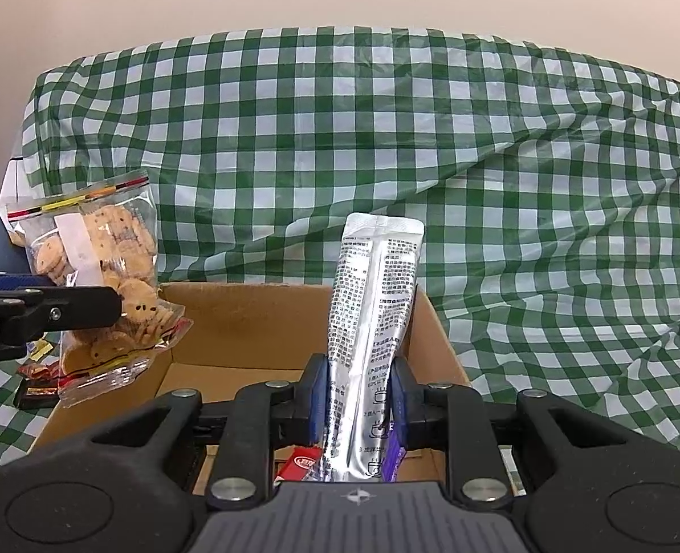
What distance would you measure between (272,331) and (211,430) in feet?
1.186

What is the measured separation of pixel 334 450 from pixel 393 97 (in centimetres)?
60.7

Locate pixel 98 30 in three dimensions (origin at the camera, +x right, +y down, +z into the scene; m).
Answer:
(-0.539, -0.534, 0.714)

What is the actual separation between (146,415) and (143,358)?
0.142 metres

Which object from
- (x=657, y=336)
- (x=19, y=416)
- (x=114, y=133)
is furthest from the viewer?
(x=114, y=133)

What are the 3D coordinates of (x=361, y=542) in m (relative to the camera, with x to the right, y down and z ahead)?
(0.002, 0.034, 0.047)

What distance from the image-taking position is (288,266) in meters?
0.661

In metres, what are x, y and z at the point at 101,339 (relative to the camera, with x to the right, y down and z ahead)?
(-0.118, 0.031, 0.186)

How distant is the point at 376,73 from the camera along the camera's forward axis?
615mm

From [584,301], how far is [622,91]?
39.6 centimetres

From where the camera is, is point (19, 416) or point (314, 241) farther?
point (314, 241)

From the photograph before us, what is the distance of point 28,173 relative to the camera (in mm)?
569

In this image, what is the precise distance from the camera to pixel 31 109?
1.907 ft

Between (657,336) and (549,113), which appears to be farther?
(549,113)

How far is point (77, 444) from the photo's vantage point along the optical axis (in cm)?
6.4

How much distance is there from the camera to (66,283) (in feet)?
0.580

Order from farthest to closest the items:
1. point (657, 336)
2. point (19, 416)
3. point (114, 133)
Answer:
point (114, 133)
point (657, 336)
point (19, 416)

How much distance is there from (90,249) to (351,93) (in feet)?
1.717

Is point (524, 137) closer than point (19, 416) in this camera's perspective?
No

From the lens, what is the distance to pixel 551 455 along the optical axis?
0.205 feet

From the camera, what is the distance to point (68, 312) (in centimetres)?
15.3

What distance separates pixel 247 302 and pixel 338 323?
32.5cm

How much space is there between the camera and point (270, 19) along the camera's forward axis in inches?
27.54
